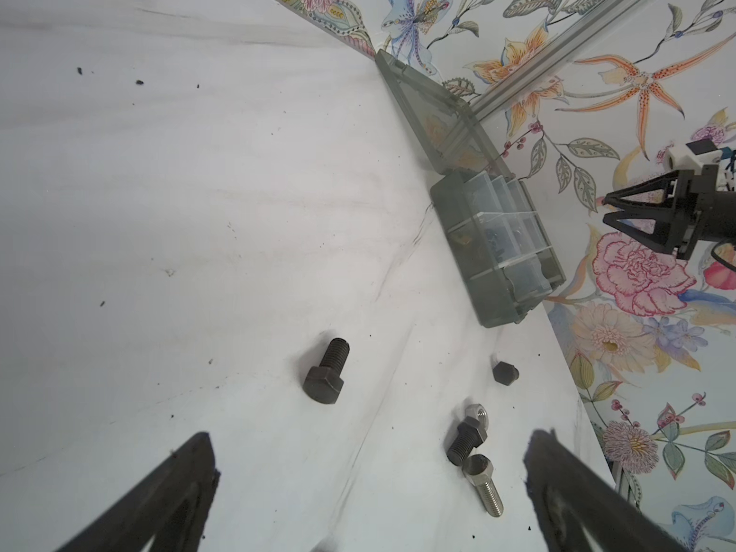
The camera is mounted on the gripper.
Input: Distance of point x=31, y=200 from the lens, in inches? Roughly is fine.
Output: About 6 inches.
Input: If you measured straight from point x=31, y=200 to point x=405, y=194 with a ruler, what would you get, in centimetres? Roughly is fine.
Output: About 32 centimetres.
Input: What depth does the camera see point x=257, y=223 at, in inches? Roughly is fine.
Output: About 9 inches.
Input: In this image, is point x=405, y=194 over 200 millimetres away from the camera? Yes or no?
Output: Yes.
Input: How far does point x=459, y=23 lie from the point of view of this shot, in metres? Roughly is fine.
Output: About 0.52 metres.
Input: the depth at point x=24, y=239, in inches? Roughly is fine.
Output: About 6 inches.
